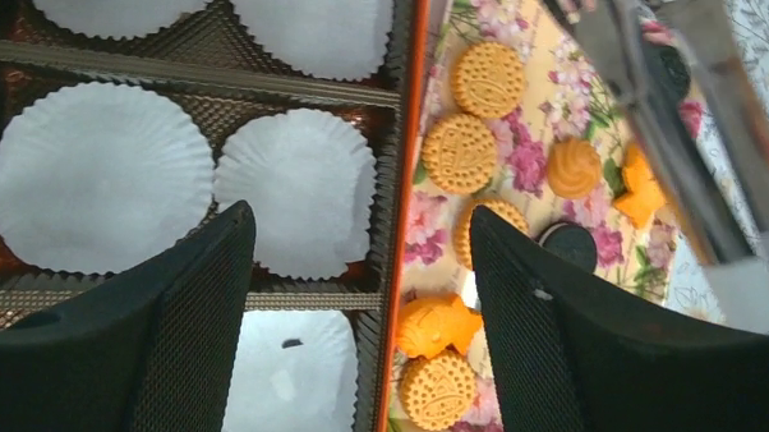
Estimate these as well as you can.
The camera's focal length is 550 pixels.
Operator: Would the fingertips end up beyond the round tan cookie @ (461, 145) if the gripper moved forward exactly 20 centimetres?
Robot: Yep
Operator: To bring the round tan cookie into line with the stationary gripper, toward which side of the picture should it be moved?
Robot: Left
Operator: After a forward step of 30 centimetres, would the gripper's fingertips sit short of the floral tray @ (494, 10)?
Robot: Nope
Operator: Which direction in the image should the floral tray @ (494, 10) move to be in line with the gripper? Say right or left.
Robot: Left
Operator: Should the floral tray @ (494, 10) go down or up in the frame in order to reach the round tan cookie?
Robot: Down
